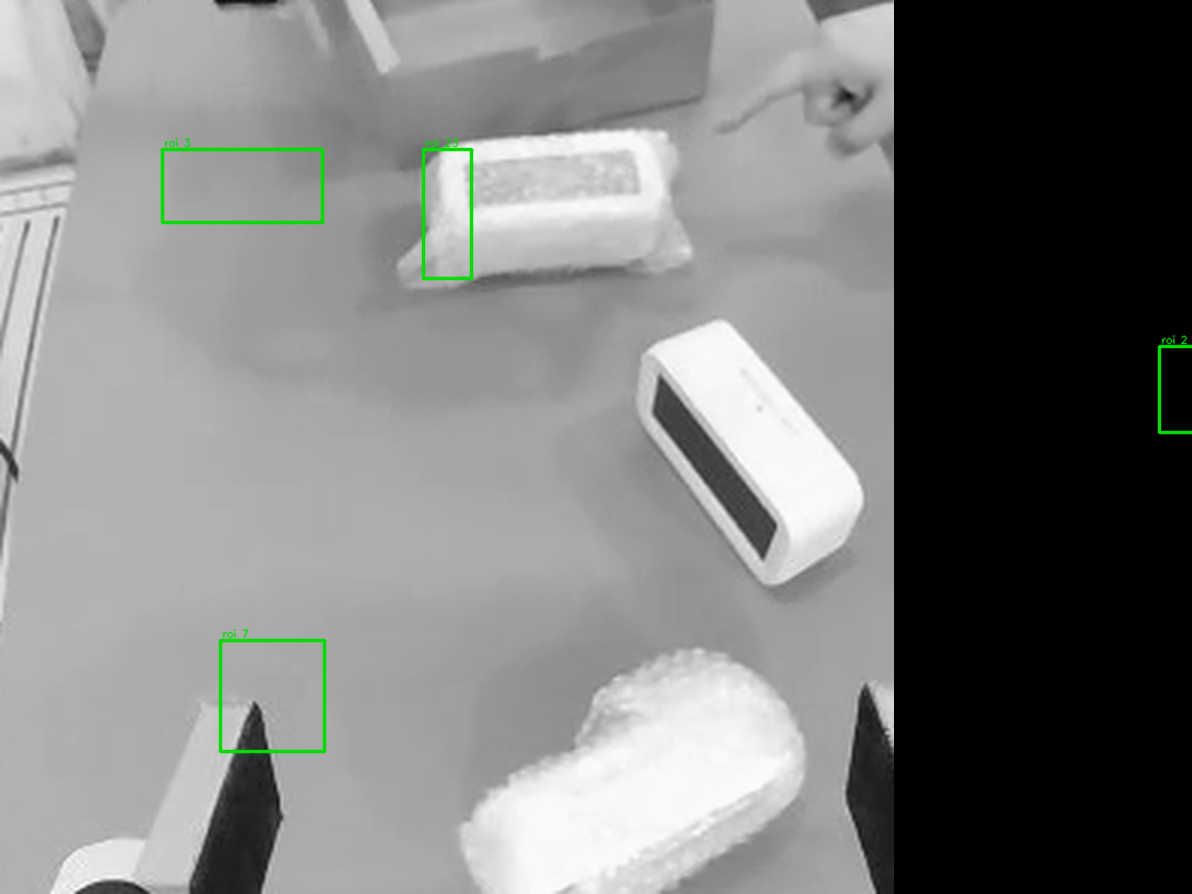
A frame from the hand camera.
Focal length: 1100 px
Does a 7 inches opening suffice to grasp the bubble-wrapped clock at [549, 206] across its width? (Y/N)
Y.

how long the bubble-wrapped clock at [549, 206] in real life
6.0 inches.

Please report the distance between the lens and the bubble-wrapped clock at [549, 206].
25.9 inches.

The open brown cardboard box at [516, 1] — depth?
34.4 inches.

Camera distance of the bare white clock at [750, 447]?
21.2 inches.

